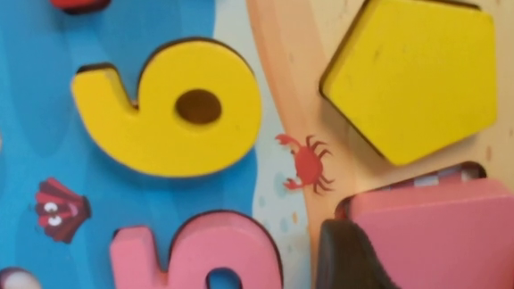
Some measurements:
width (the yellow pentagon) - 1.4 in
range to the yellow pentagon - 4.4 in
